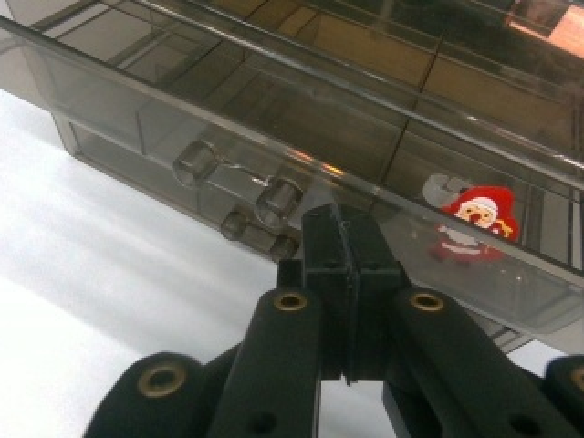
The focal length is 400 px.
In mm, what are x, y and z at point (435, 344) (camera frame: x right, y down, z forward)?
(22, 20, 62)

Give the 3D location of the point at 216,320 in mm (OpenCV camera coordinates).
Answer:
(-33, 45, 174)

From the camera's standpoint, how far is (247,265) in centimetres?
19.2

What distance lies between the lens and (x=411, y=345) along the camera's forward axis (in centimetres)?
6.5

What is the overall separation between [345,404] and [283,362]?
12.0 centimetres

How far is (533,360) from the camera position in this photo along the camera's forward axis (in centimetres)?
18.0

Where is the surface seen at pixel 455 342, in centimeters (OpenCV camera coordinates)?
(2.6, 1.9, 6.2)

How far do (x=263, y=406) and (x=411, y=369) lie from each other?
27 millimetres

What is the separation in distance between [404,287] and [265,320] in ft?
0.10

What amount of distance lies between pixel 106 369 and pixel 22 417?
0.03m

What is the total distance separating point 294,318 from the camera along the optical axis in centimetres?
6.9

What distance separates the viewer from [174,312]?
0.568 ft

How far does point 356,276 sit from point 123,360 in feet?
0.41

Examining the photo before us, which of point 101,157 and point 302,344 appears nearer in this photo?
point 302,344

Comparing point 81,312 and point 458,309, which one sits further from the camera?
point 81,312

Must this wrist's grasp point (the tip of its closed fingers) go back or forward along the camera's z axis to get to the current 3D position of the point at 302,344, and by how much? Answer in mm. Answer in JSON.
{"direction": "back", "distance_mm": 50}

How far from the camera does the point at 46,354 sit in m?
0.16

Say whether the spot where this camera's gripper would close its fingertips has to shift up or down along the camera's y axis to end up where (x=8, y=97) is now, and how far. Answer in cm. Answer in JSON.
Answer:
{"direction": "up", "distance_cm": 7.9}

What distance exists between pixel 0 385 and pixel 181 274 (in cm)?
7.8

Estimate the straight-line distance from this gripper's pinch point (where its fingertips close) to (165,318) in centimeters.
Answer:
9.4

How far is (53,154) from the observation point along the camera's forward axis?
0.21 meters

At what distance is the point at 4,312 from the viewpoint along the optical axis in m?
0.16

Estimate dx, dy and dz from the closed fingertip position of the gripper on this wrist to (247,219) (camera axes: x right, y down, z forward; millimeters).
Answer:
(-30, -8, 67)

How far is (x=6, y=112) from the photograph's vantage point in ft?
0.73

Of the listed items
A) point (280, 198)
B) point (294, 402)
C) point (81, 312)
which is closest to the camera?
point (294, 402)

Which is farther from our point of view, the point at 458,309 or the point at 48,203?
the point at 48,203

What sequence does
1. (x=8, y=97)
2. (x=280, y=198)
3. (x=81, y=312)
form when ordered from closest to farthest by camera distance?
(x=280, y=198)
(x=81, y=312)
(x=8, y=97)
